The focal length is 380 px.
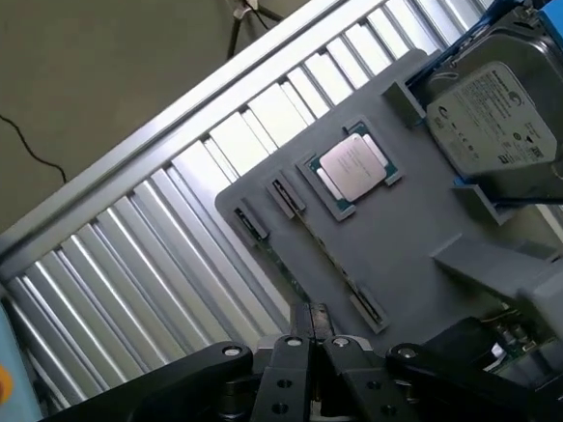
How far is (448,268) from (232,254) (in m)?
0.171

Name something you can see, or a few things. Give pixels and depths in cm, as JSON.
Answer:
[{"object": "ram", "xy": [282, 267], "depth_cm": 30.0}, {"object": "tray", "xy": [415, 234], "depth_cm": 30.7}]

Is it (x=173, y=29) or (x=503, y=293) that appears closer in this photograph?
(x=503, y=293)

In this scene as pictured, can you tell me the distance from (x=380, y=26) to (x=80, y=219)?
0.299 metres

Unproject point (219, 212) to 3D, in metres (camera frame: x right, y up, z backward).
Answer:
(-0.051, -0.002, -0.317)

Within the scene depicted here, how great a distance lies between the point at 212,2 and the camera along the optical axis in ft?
3.596

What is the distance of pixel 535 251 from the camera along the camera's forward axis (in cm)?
28.7

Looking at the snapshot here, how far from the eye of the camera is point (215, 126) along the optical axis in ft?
1.038

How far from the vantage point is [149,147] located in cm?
32.0

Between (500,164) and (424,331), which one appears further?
(424,331)

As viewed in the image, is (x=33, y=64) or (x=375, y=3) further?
(x=33, y=64)

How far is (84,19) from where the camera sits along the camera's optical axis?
1125 mm

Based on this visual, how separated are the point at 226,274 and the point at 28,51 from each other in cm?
122.0

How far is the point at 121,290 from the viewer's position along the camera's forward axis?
1.071 feet

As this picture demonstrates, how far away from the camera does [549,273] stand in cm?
17.5

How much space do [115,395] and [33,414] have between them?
11.44 inches

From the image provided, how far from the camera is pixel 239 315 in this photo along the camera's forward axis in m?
0.323

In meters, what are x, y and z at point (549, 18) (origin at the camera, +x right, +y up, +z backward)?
(0.105, 0.075, -0.147)
